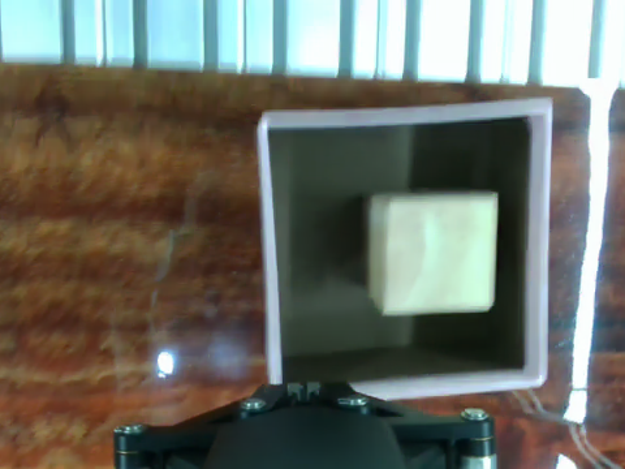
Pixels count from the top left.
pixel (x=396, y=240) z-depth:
12.2 inches.
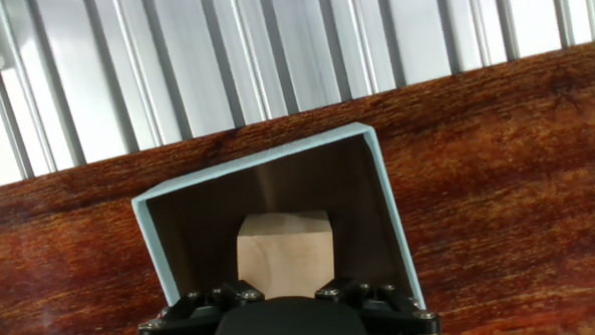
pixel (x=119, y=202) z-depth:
13.3 inches.
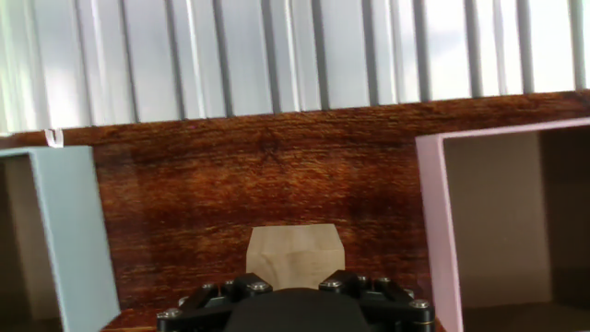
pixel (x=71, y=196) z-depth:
12.5 inches.
